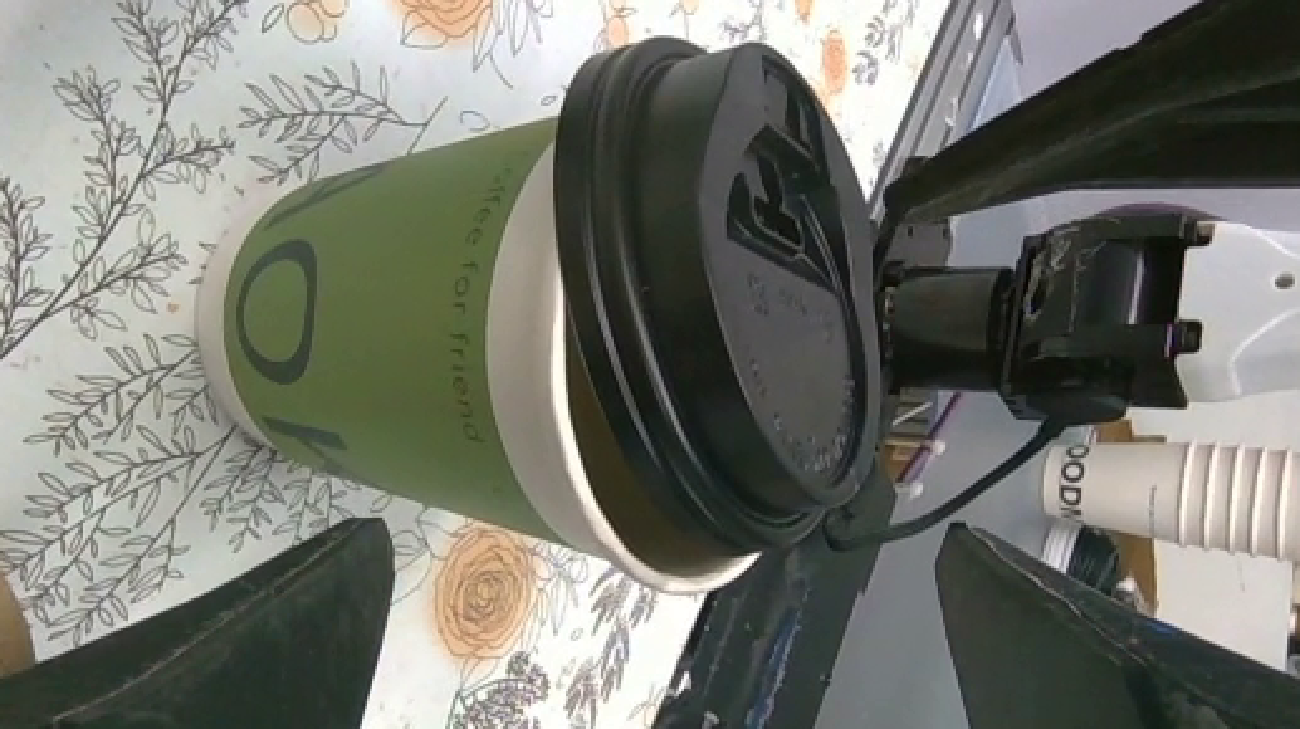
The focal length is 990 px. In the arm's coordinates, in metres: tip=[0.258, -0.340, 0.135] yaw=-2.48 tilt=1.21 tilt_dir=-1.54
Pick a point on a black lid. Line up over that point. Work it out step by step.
Black lid: at (712, 230)
Going straight down, the gripper lands at: (665, 545)
Error right in the image ≈ -0.008 m, after correcting for the viewing angle (in raw pixels, the point is right of the landing spot)
Error up in the image ≈ 0.045 m
Image right, in the arm's axes = (cos(yaw), sin(yaw)) = (cos(-2.48), sin(-2.48)) = (-0.789, -0.614)
Image up, in the arm's axes = (-sin(yaw), cos(yaw)) = (0.614, -0.789)
Move = error right · image right + error up · image up = -0.008 · (-0.789, -0.614) + 0.045 · (0.614, -0.789) = (0.034, -0.031) m
New position = tip + move = (0.258, -0.340) + (0.034, -0.031) = (0.292, -0.371) m
Length of the move = √(0.034² + (-0.031)²) = 0.046 m
Lined up before moving (within 0.02 m)? 0.046 ≥ 0.02, so no
